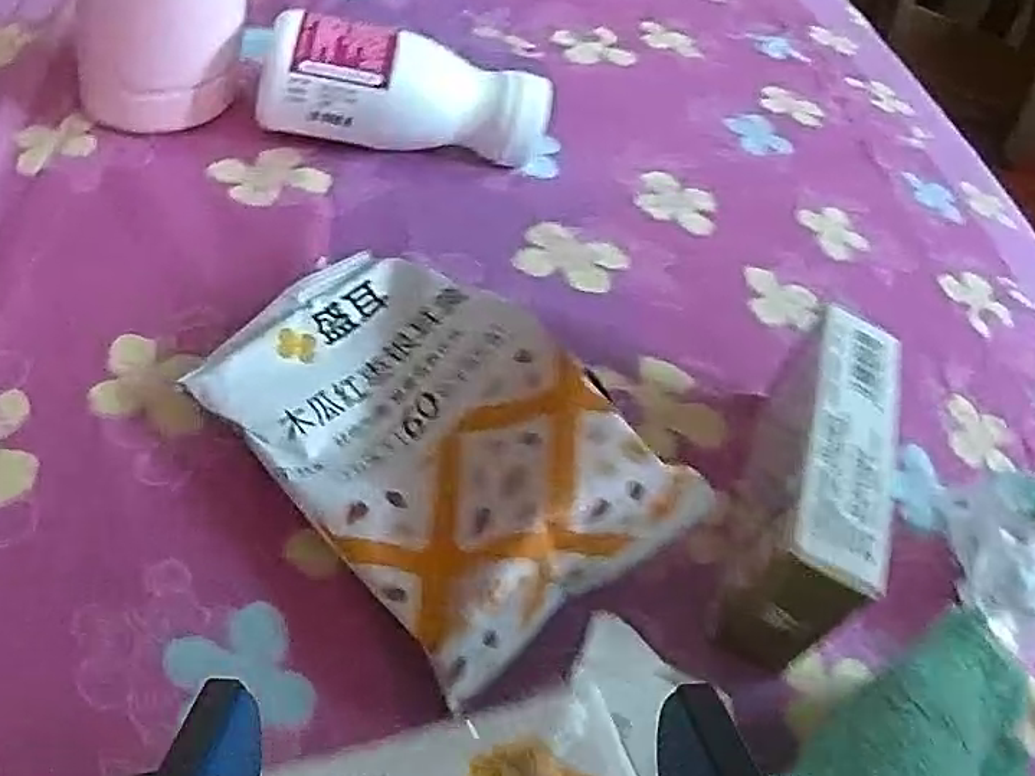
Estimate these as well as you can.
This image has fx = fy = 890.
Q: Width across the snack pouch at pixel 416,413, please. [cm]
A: Close to 7.9 cm.
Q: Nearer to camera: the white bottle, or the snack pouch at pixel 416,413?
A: The snack pouch, it seems.
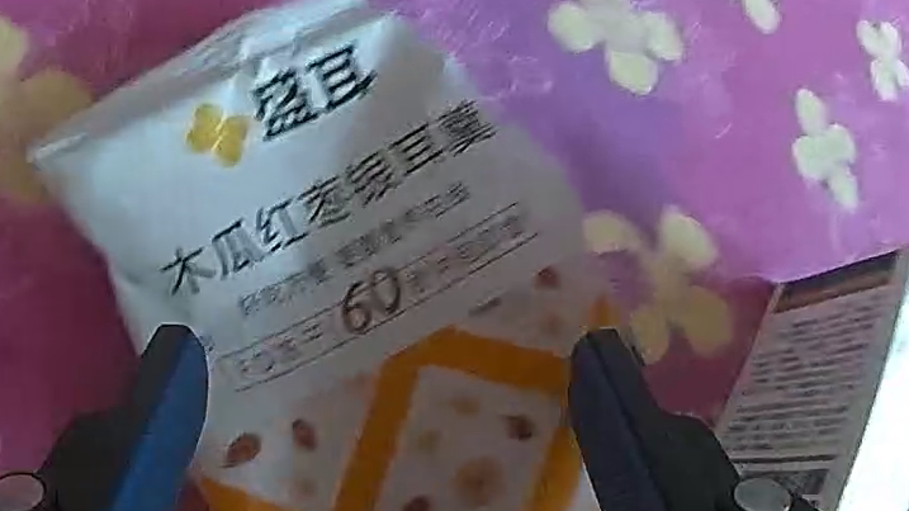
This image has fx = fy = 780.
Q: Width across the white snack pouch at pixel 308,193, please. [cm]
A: Close to 7.6 cm.
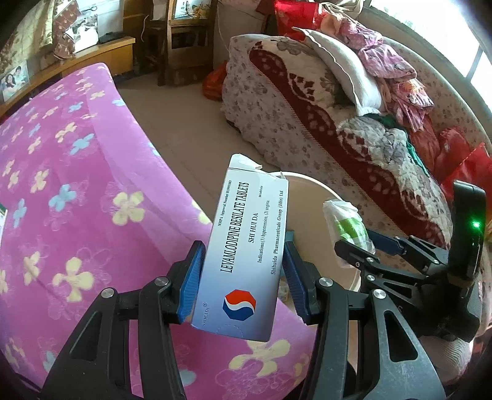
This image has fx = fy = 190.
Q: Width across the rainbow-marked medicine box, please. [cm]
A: Close to 4.4 cm.
